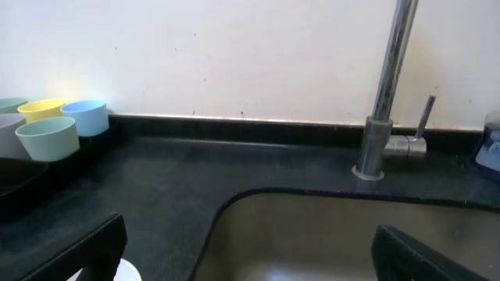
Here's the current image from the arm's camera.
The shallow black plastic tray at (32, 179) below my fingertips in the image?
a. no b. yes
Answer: a. no
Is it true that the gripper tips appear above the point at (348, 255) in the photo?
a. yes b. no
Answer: a. yes
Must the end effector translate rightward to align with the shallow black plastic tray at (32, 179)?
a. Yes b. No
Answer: b. No
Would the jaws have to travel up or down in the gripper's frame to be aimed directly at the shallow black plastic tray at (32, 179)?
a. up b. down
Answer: b. down
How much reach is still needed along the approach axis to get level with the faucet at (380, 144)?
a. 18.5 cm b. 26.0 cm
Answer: b. 26.0 cm
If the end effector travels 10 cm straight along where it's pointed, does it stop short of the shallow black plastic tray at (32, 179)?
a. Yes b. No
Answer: a. Yes
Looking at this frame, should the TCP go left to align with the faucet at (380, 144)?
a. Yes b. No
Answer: b. No
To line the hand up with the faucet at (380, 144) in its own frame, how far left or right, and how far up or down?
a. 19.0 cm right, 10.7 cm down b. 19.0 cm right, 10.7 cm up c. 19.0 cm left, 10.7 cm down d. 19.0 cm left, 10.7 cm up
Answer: a. 19.0 cm right, 10.7 cm down
